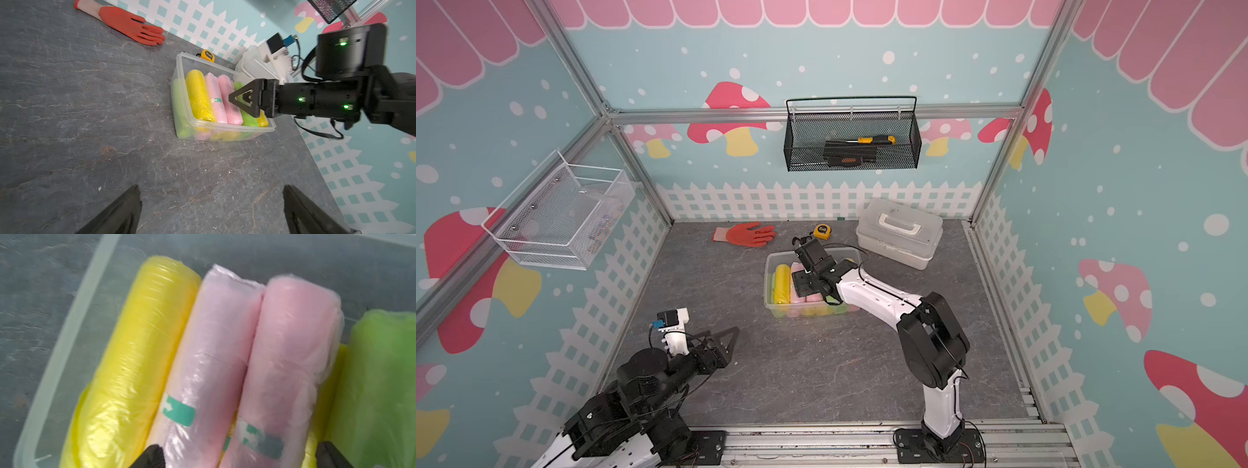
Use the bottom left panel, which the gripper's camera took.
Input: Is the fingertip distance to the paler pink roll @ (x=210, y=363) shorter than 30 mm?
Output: No
